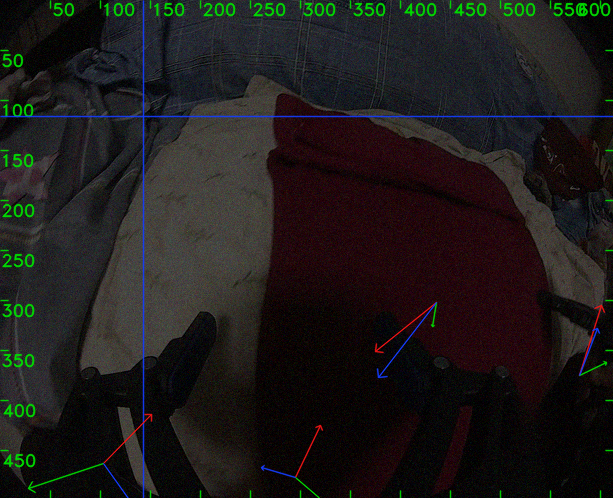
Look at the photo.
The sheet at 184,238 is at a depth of fifteen centimetres.
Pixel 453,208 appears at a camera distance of twenty-one centimetres.
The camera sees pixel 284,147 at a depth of twenty centimetres.
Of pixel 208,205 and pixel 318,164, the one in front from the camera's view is pixel 208,205.
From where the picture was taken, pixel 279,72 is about thirty-two centimetres away.
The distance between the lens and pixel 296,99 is twenty-six centimetres.
